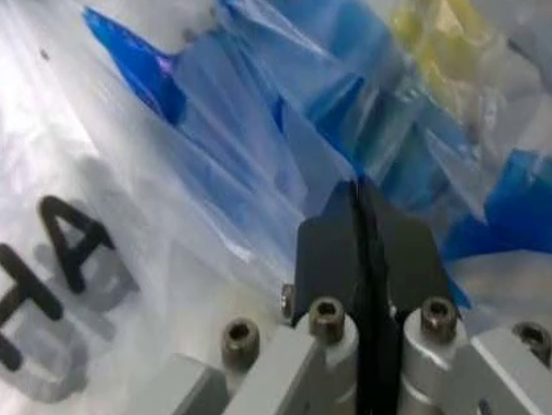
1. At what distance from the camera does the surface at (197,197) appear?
Around 18.9 centimetres
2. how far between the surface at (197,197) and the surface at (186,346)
Around 4.7 centimetres
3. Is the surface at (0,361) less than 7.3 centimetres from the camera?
No
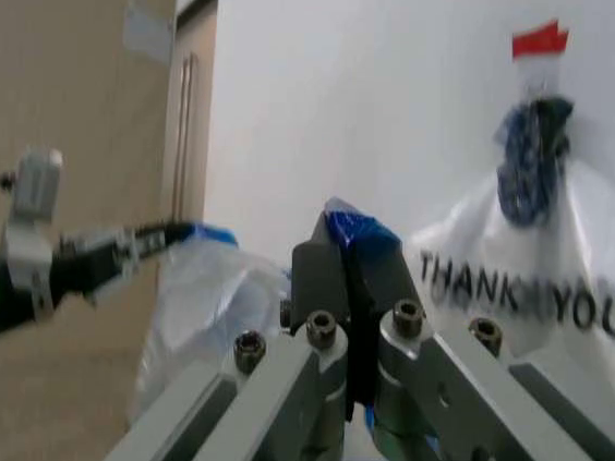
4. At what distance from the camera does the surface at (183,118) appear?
Around 354.8 centimetres
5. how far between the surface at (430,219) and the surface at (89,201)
Around 196.3 centimetres
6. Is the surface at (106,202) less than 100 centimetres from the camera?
No
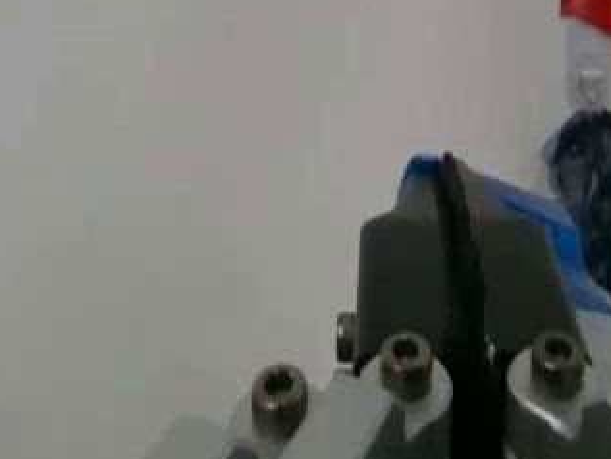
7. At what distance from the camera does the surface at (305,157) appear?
Around 46.5 centimetres
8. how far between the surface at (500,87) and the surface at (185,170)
Around 23.9 centimetres
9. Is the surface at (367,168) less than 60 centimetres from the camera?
Yes
